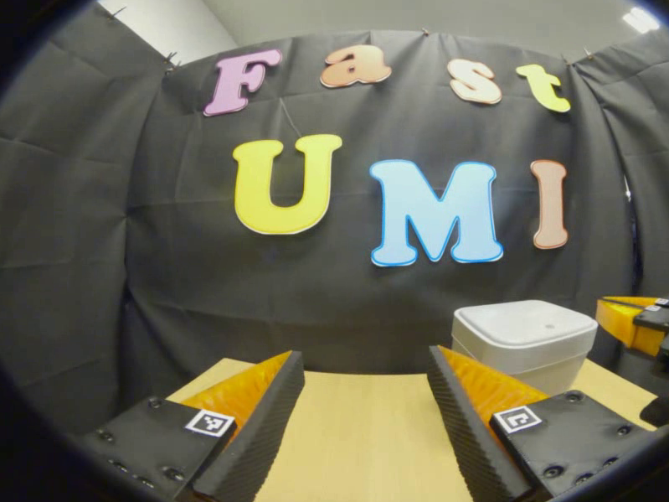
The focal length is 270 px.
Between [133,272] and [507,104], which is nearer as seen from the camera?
[507,104]

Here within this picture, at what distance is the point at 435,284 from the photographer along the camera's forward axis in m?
0.70

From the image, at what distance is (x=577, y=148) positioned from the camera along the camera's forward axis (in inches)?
24.07

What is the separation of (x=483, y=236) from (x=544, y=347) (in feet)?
1.56

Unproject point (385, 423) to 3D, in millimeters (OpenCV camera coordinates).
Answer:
(105, 449, 486)

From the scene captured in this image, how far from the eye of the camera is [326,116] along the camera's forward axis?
0.74m

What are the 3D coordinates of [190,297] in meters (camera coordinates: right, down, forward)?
(-0.489, 0.182, 0.805)

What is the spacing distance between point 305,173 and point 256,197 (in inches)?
6.51

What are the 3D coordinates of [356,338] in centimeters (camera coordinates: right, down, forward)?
(6.1, 29.5, 75.8)

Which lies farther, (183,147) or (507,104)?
(183,147)

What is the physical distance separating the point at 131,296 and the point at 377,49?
140.9 centimetres

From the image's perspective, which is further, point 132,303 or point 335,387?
point 132,303

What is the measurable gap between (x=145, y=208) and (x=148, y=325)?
1.645 feet

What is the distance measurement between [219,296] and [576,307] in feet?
4.01

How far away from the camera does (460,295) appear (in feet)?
2.23

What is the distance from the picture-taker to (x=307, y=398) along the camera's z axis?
2.018 ft

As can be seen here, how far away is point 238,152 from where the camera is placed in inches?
29.96

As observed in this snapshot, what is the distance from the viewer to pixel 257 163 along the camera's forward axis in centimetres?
75.7

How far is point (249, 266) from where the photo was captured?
77.7cm

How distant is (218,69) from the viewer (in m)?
0.78

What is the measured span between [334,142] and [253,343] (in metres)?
0.75
